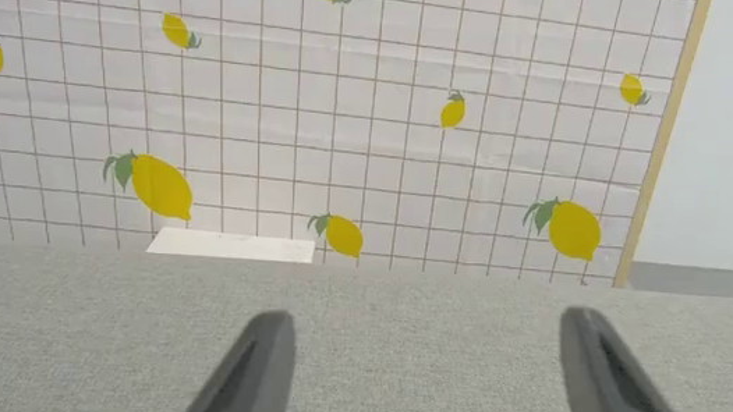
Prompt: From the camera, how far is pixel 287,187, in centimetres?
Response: 99.6cm

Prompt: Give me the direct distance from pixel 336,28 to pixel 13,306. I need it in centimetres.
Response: 60.9cm

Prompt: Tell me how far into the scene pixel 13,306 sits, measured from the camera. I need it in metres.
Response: 0.399m

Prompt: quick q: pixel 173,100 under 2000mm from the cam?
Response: Yes

